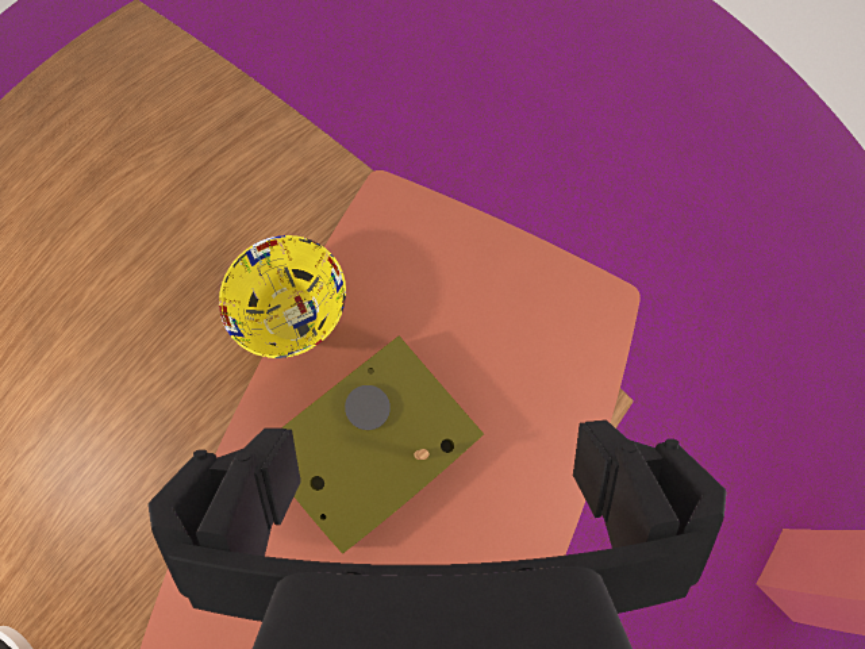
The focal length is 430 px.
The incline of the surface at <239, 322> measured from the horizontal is 62°.
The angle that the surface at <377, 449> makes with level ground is 0°.
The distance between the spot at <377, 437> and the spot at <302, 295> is 145 millimetres.
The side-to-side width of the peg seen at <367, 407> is 34 millimetres.
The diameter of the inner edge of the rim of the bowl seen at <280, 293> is 100 millimetres.
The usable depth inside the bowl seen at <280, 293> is 49 millimetres.
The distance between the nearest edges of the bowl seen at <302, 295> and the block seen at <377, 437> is 34 millimetres.
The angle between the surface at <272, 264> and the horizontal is 61°.
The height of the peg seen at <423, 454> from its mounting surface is 31 millimetres.
